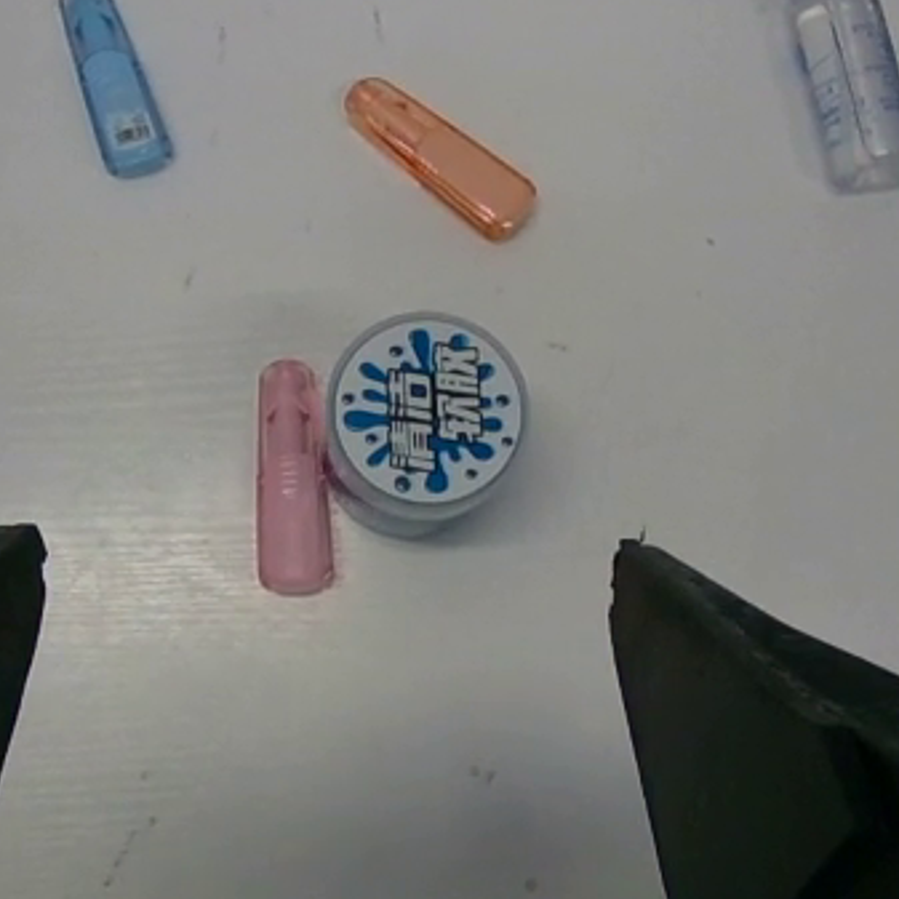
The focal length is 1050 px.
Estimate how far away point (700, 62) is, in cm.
42.9
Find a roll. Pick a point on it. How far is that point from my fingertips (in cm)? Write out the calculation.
Where the fingertips would meet: pixel (320, 559), depth ≈ 14.9 cm
Roll: pixel (425, 414), depth ≈ 32.3 cm
Ahead = object depth − fingertip depth = 32.3 − 14.9 = 17.4 cm
Right of the fingertips ≈ 2.5 cm
Down from the fingertips ≈ -2.5 cm
Total distance = √(ahead² + right² + down²) = √(17.4² + 2.5² + (-2.5)²) = 17.8 cm
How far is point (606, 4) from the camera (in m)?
0.433
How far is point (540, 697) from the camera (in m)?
0.373
